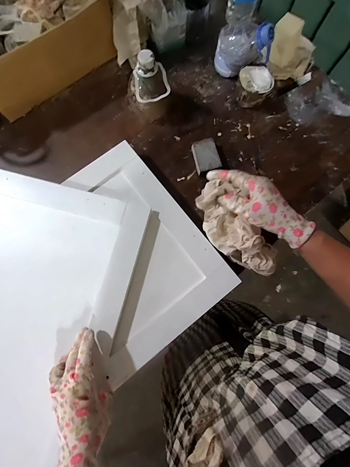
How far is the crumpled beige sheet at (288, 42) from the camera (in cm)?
52.5
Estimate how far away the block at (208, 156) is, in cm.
48.5
